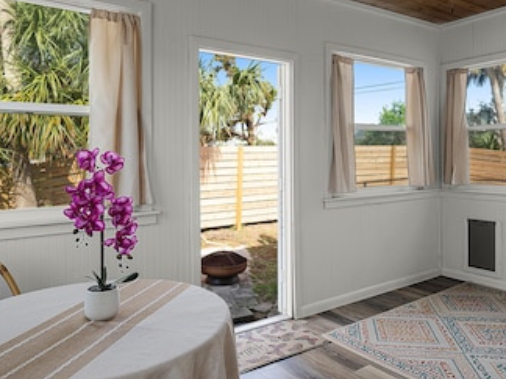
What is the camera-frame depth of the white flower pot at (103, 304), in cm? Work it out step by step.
Edge pixels: (83, 304), (119, 304)
Real size across the line of sight ≈ 12.6 cm
Apparent size = 119 - 83 = 36 px
Focal length ≈ 450 px
Depth = focal length * real size / apparent size = 450 * 12.6 / 36 = 157.5 cm
